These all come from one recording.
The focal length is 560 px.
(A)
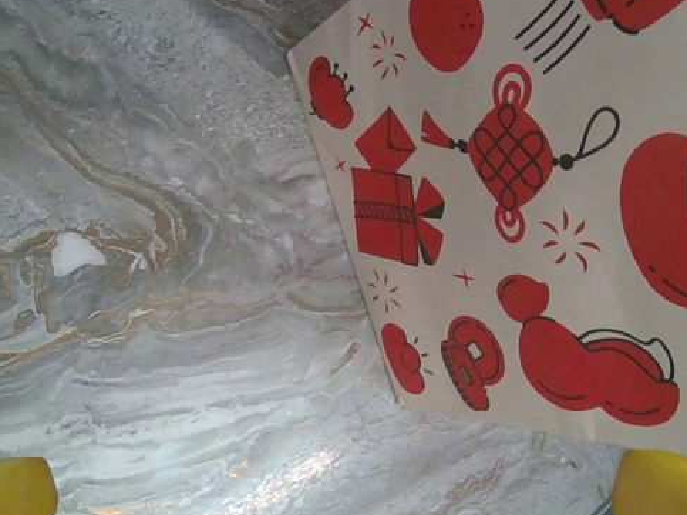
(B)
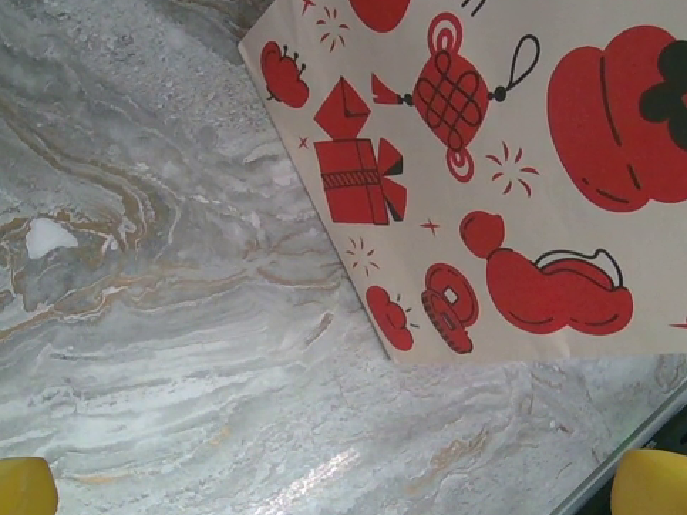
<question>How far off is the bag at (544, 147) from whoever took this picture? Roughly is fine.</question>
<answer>Along the camera's viewing axis, the bag at (544, 147) is 0.20 m out.</answer>
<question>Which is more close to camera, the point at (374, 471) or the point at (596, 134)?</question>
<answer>Depth-wise, of the point at (374, 471) and the point at (596, 134), the nearer is the point at (596, 134).</answer>
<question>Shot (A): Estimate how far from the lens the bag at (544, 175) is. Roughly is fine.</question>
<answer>The picture puts the bag at (544, 175) at a depth of 0.21 m.</answer>
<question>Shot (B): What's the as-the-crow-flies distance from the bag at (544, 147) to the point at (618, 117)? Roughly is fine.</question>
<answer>Measured in 3D, the distance from the bag at (544, 147) to the point at (618, 117) is 0.03 m.</answer>
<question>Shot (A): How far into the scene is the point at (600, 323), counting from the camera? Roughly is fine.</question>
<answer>Seen from the camera, the point at (600, 323) lies at a depth of 0.21 m.</answer>
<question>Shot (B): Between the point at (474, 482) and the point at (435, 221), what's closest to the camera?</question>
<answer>In the comparison between the point at (474, 482) and the point at (435, 221), the closer to the camera is the point at (435, 221).</answer>
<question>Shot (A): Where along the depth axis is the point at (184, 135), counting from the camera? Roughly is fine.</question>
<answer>The distance between the lens and the point at (184, 135) is 0.27 m.</answer>
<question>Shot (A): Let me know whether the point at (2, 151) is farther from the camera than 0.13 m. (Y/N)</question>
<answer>Y</answer>
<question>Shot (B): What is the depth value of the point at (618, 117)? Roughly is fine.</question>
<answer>Along the camera's viewing axis, the point at (618, 117) is 0.18 m out.</answer>
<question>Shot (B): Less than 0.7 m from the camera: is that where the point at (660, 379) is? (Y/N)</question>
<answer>Y</answer>
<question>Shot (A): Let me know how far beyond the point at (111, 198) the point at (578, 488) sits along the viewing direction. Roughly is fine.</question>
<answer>The depth of the point at (578, 488) exceeds that of the point at (111, 198) by 0.17 m.</answer>
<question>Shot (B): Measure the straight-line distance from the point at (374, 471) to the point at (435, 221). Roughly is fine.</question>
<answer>distance from the point at (374, 471) to the point at (435, 221) is roughly 0.16 m</answer>
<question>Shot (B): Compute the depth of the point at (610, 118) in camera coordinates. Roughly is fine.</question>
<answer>The picture puts the point at (610, 118) at a depth of 0.18 m.</answer>
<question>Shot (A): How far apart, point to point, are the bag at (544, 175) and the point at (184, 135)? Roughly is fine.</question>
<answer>From the bag at (544, 175) to the point at (184, 135) it is 0.16 m.</answer>
